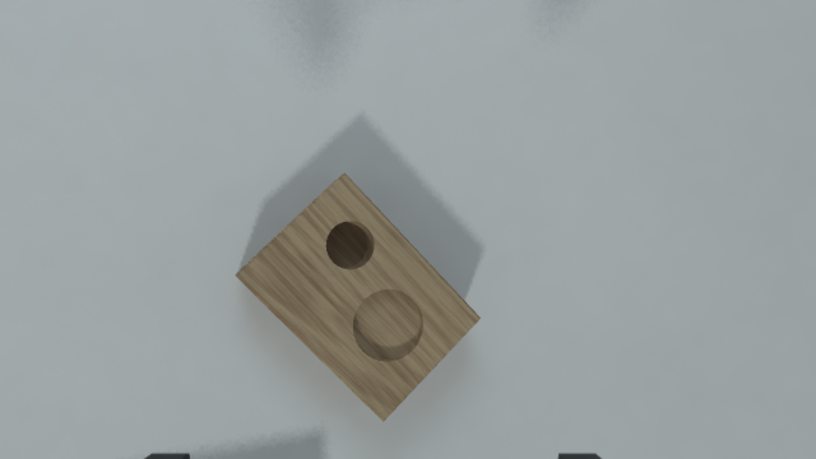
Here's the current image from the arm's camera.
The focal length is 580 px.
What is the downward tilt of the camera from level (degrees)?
about 76°
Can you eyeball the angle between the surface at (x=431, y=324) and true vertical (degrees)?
about 90°
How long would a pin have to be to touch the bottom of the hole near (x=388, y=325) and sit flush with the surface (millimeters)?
about 3 mm
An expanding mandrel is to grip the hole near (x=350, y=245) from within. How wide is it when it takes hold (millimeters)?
about 14 mm
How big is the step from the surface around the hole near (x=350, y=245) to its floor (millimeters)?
about 13 mm
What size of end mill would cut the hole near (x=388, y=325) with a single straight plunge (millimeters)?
about 22 mm
